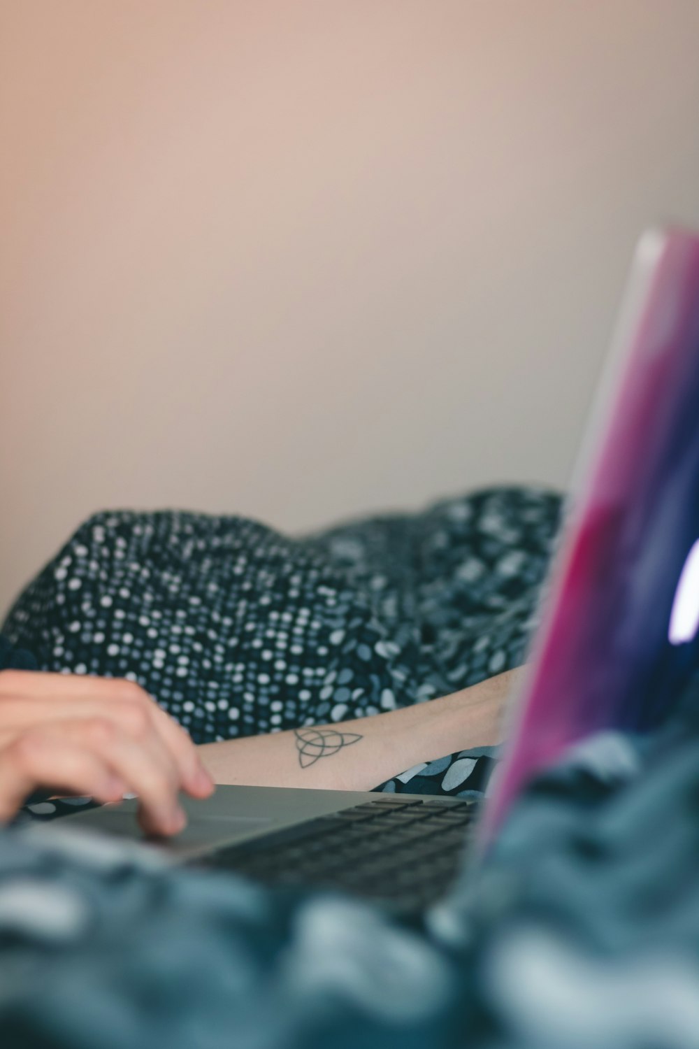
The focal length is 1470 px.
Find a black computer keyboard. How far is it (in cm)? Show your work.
Position in the image: (365, 852)
Edges: (205, 862), (465, 841)
Size in pixels = √((465 - 205)² + (862 - 841)²) = 261 px
Real size ≈ 13.0 cm
Distance = focal length · real size / size in pixels = 1470 · 13.0 / 261 = 73.2 cm
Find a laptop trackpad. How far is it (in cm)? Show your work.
Position in the image: (182, 841)
Edges: (61, 820), (268, 826)
Size in pixels = √((268 - 61)² + (826 - 820)²) = 207 px
Real size ≈ 11.8 cm
Distance = focal length · real size / size in pixels = 1470 · 11.8 / 207 = 83.8 cm
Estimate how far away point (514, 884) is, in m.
0.554
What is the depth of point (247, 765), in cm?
109.1
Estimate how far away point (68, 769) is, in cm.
72.9
